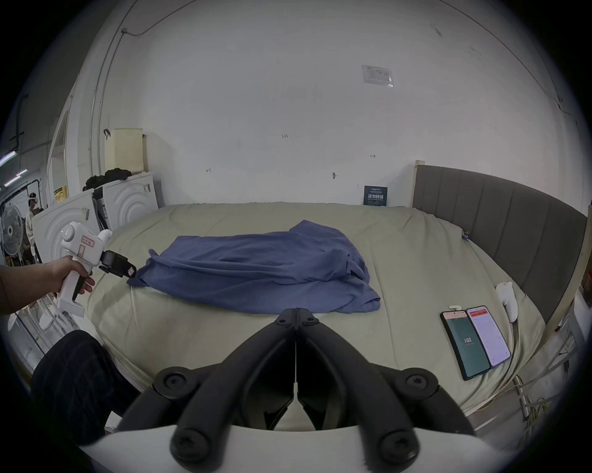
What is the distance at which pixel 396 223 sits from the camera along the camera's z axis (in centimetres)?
71.1

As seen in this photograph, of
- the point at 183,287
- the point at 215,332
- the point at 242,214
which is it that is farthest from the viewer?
the point at 242,214

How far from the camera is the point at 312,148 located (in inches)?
43.53

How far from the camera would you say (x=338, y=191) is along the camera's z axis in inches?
47.31

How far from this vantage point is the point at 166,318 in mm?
271

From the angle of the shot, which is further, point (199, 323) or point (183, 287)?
point (183, 287)

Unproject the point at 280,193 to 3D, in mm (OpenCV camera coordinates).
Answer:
(-114, -316, 1263)

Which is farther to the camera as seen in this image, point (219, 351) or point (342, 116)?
point (342, 116)

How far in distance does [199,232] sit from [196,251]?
0.621 feet

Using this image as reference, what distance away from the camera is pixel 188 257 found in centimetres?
48.3

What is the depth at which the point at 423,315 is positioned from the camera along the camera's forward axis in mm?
273

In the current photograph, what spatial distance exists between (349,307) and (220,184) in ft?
4.39

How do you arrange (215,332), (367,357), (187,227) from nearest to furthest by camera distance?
(367,357) → (215,332) → (187,227)

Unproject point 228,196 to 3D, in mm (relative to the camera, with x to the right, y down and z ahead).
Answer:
(-542, -328, 1321)

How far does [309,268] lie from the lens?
41.2 centimetres

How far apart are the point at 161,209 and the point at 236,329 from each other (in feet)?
4.54

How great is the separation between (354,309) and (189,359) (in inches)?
12.27

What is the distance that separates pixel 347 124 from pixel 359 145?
6.74 inches

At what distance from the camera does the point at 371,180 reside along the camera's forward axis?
1.14 metres

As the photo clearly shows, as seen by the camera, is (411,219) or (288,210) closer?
(411,219)

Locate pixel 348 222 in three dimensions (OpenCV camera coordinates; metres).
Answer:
(0.232, -0.063, 0.750)

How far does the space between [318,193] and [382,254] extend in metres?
0.83

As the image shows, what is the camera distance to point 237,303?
1.050 feet
